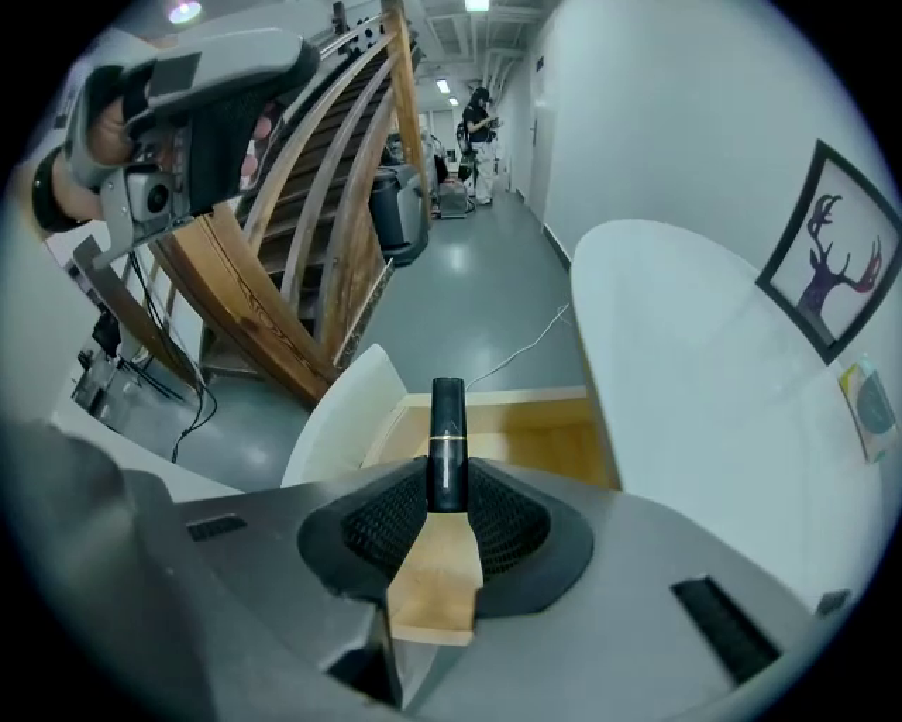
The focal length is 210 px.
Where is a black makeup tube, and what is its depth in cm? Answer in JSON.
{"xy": [448, 436], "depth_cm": 11.5}
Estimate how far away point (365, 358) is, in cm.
16.7
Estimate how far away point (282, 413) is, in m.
0.864
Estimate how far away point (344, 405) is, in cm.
15.2
